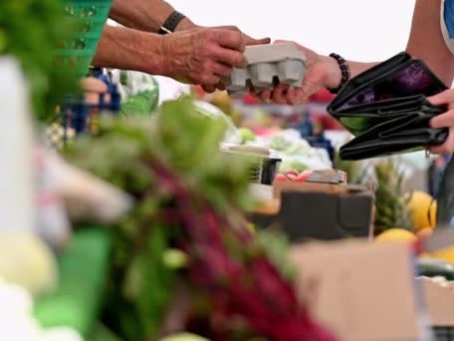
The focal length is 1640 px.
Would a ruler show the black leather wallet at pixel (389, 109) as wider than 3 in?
yes
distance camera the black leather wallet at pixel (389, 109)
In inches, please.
95.0 in
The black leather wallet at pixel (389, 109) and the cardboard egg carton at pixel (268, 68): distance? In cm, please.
42.1 cm
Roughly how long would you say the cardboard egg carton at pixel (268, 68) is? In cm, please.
14.6 cm
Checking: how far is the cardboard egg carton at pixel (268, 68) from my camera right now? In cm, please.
278.1 cm
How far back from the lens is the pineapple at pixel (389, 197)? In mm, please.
3095 mm
